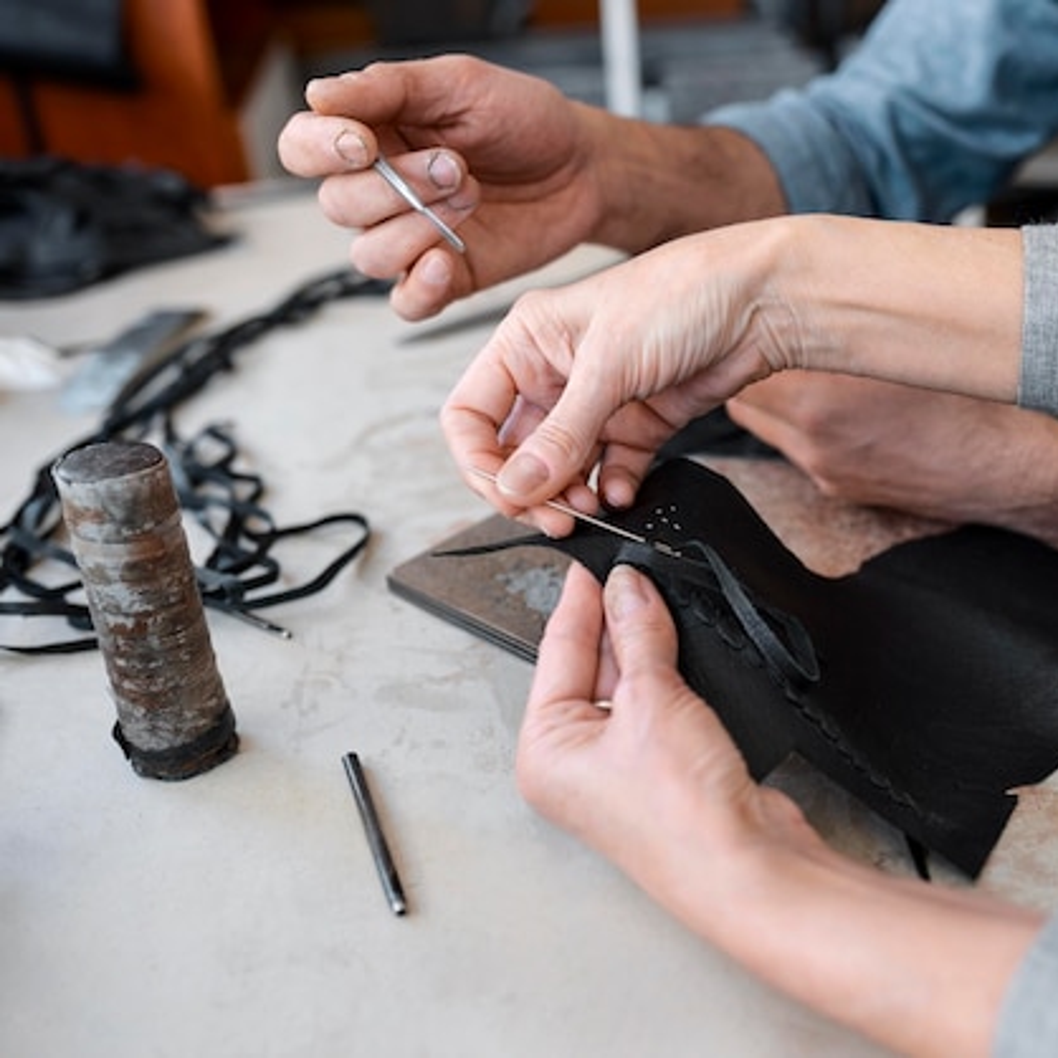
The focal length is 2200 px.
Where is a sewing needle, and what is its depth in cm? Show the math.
Position in the image: (591, 520)
Edges: (469, 469), (679, 555)
Apparent size = sqrt((679 - 469)^2 + (555 - 469)^2) = 227 px
Physical size: about 9.0 cm
Depth = focal length * physical size / apparent size = 2200 * 9.0 / 227 = 87.2 cm
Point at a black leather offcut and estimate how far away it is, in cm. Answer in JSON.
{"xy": [897, 651], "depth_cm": 86.7}
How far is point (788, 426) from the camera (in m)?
0.998
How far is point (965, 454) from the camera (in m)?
0.969
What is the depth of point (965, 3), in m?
1.283
